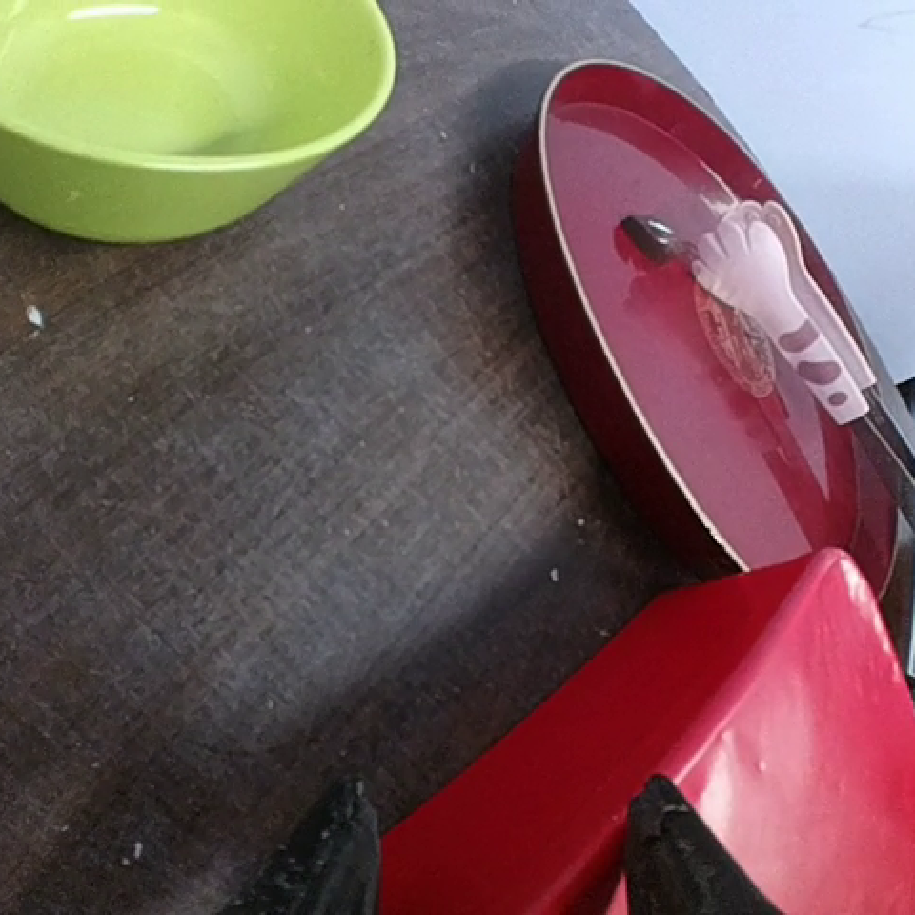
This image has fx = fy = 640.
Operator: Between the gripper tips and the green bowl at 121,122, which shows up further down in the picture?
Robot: The gripper tips are further down in the picture.
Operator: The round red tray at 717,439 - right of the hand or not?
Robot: yes
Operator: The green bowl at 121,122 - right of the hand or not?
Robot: no
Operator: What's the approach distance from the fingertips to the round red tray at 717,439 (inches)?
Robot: 7.1 inches from the fingertips.
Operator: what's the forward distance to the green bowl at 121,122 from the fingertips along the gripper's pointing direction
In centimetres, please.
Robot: 9.1 centimetres.
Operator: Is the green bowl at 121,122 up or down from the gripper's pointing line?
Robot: The gripper should go up.
